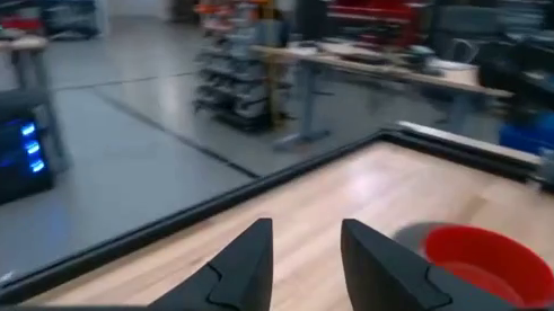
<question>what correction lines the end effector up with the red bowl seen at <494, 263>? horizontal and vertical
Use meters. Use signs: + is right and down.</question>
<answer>(+0.218, +0.162)</answer>
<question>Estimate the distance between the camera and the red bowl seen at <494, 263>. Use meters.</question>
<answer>0.381</answer>
